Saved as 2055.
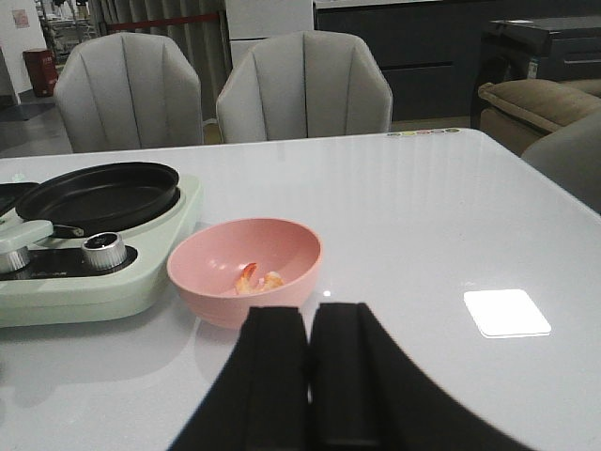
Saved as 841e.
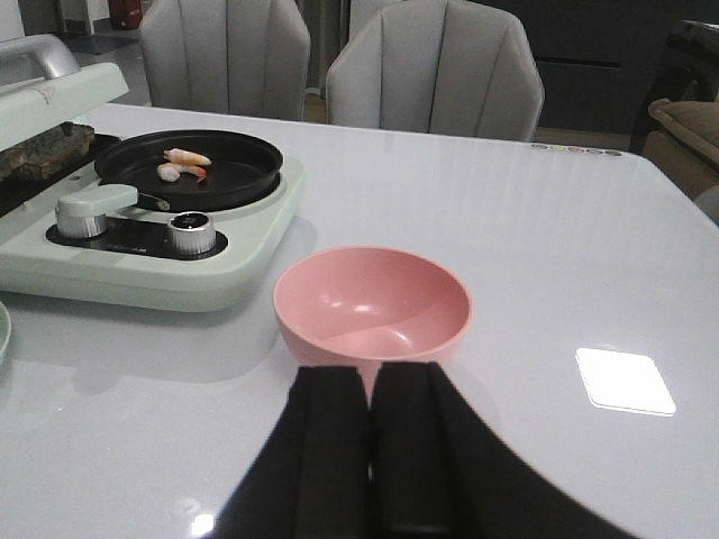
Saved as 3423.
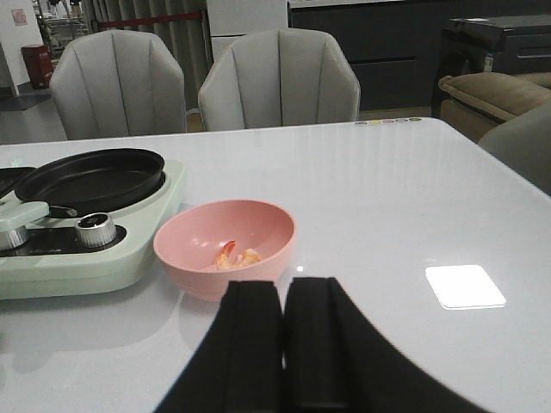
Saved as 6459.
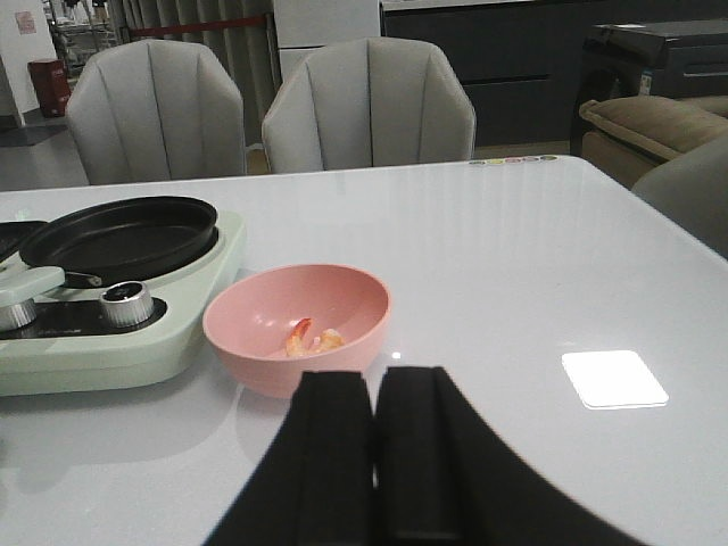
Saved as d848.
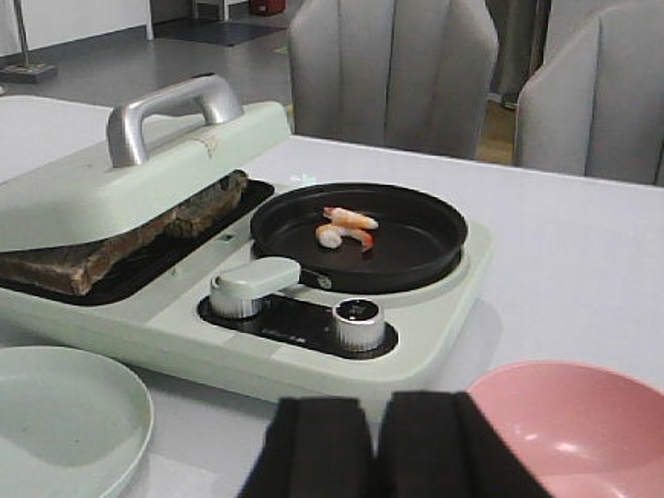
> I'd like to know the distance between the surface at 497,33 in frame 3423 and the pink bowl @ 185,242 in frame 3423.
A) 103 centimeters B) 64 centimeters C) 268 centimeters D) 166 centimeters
D)
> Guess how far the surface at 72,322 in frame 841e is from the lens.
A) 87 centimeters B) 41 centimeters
B)
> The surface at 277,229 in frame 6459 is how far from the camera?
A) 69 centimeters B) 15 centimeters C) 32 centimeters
A)
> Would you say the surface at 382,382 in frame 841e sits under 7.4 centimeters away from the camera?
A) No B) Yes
A)
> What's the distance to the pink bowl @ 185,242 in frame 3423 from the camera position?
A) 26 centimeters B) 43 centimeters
B)
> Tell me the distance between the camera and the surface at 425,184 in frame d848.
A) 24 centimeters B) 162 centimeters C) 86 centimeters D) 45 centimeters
C)
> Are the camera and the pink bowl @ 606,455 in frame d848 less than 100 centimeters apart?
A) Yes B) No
A)
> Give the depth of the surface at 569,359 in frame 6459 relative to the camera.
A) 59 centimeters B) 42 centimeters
B)
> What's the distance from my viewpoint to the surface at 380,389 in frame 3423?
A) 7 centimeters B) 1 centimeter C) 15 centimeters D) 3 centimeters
A)
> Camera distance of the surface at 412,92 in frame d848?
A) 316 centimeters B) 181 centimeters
B)
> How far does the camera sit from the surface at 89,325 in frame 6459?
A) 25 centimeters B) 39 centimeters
B)
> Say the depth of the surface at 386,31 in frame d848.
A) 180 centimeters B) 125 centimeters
A)
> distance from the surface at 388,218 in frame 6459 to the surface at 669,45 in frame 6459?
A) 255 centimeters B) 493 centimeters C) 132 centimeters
C)
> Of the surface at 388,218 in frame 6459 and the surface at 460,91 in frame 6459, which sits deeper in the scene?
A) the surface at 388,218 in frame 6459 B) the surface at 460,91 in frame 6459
B)
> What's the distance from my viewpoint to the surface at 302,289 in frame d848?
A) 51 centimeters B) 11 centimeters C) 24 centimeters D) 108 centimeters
A)
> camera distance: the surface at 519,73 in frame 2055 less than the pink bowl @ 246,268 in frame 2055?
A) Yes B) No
B)
